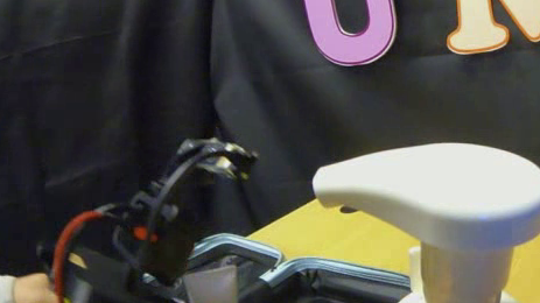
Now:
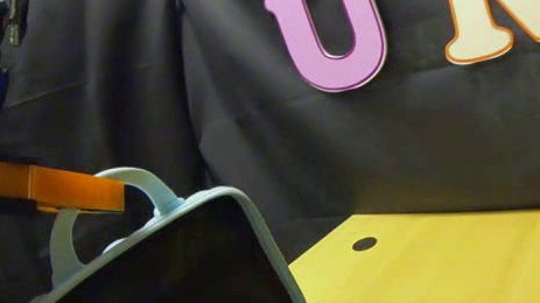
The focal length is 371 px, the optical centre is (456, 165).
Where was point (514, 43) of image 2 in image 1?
[509, 40]
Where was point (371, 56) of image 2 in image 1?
[381, 37]
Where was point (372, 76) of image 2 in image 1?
[380, 55]
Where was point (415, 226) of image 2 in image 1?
hidden
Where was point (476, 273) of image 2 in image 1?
hidden
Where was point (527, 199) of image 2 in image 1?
hidden
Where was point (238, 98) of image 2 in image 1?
[257, 63]
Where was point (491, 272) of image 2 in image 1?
hidden
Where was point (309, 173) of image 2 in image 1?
[311, 138]
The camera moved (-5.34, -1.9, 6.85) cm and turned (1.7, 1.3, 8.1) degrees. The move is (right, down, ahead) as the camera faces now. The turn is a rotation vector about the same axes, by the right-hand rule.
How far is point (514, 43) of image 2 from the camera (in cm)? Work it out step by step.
Match in image 1: (509, 40)
Lens distortion: too large to triangulate
Estimated depth ≈ 61.7 cm
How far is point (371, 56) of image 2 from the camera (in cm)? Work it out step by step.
Match in image 1: (381, 37)
Lens distortion: too large to triangulate
Estimated depth ≈ 68.0 cm
